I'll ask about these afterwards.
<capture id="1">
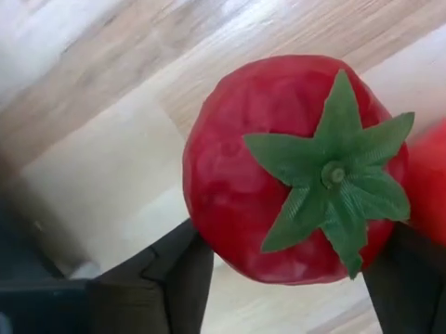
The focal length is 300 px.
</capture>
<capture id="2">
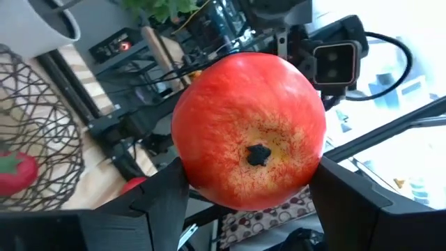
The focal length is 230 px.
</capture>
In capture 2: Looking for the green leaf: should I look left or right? left
